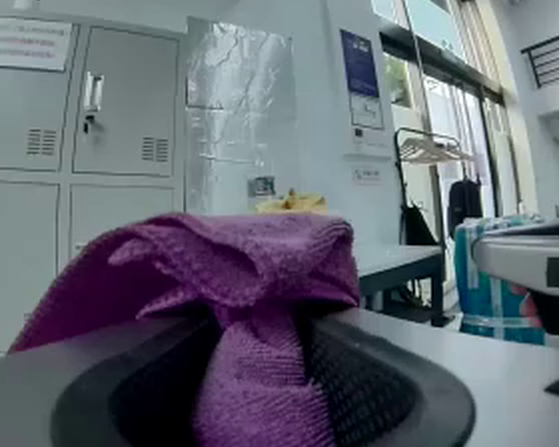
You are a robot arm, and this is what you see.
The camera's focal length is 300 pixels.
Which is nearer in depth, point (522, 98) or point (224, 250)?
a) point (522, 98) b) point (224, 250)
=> b
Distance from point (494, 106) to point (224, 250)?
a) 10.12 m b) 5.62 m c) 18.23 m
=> b
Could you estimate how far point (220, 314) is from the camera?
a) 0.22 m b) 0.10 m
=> b
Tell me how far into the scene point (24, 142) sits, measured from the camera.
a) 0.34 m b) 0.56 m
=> b
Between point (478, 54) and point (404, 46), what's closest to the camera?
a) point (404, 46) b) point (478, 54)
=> a
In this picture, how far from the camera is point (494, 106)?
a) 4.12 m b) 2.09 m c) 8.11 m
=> a
